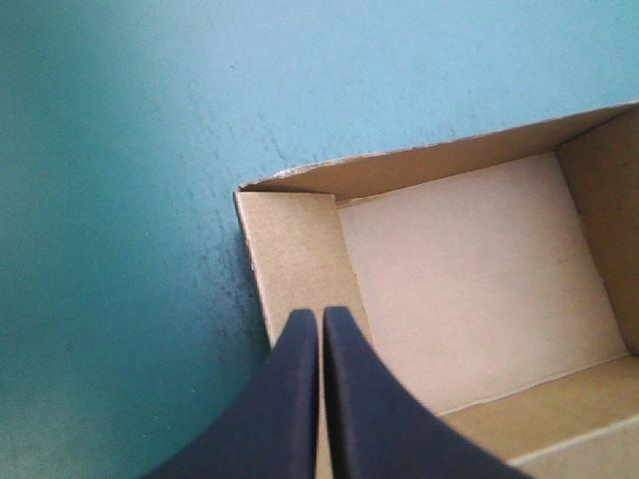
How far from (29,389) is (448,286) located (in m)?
0.314

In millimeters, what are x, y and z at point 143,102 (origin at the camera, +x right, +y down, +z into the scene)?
(-144, -94, 415)

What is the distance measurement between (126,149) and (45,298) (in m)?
0.130

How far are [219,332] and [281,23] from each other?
27.1cm

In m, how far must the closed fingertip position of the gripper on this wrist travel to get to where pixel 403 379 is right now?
0.260

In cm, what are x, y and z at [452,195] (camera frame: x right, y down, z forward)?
(10.9, -1.6, 39.1)

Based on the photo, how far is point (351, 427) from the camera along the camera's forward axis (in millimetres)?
71

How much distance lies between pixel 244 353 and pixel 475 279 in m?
0.186

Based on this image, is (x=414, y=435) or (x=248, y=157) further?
(x=248, y=157)

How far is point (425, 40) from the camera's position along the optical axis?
0.450 meters

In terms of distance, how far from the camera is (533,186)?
400 mm

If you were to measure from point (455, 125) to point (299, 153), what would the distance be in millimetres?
141

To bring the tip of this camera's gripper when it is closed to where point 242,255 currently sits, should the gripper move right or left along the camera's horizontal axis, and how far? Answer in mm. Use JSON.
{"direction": "left", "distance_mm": 60}

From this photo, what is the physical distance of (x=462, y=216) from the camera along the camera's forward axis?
38.8 cm

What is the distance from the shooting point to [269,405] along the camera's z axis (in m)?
0.077

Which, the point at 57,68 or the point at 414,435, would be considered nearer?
the point at 414,435

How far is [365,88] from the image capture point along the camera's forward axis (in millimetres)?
434

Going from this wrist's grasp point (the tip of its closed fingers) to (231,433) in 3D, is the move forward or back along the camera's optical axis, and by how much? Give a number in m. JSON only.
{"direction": "back", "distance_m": 0.051}

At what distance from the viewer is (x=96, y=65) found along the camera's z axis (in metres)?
0.417

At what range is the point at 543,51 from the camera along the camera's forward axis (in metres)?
0.462

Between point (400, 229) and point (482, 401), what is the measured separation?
0.137 meters

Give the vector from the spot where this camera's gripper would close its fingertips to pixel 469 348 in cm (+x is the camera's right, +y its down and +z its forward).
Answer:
(11.2, 6.7, 24.6)

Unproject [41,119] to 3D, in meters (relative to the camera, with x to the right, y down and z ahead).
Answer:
(-0.220, -0.077, 0.401)

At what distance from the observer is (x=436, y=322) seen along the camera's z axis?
0.368 meters
